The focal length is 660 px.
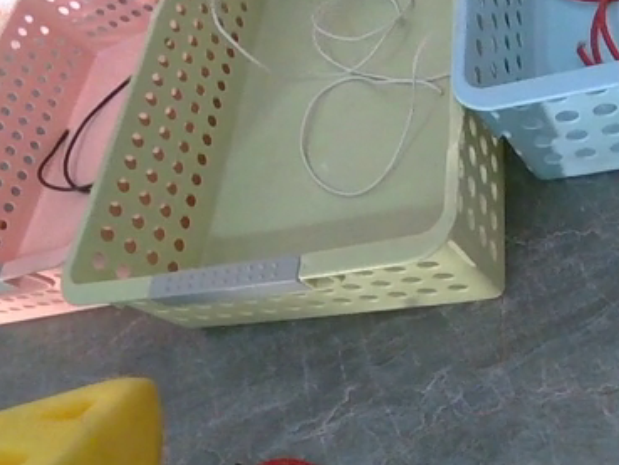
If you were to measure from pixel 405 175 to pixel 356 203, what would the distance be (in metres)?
0.032

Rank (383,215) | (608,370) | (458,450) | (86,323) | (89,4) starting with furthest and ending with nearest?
(89,4) → (86,323) → (383,215) → (458,450) → (608,370)

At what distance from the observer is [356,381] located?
0.320 m

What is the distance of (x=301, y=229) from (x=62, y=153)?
287mm

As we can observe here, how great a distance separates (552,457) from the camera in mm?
254

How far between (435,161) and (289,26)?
0.619 feet

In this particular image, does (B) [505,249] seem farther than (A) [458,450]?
Yes

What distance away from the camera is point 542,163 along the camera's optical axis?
0.283 m

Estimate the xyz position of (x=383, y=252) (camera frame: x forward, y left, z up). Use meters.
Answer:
(0.238, -0.027, -0.007)

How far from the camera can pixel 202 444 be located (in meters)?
0.359

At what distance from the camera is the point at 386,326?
32.3 cm

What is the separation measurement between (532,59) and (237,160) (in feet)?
0.657

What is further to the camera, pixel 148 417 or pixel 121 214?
pixel 121 214

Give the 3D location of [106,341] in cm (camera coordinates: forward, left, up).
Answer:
(43.9, 12.6, -6.7)

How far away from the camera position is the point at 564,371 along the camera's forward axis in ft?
0.864

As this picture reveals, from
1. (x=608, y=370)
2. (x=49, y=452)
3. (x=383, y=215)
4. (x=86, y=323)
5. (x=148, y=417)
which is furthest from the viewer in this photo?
(x=86, y=323)

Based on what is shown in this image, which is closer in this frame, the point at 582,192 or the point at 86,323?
the point at 582,192

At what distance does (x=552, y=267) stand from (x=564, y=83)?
0.096 m

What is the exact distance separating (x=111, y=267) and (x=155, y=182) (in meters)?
0.059

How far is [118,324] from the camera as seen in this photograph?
440mm

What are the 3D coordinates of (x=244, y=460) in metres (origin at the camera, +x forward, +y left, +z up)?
(0.339, 0.031, -0.111)

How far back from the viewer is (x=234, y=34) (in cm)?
46.8

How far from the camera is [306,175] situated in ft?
1.295
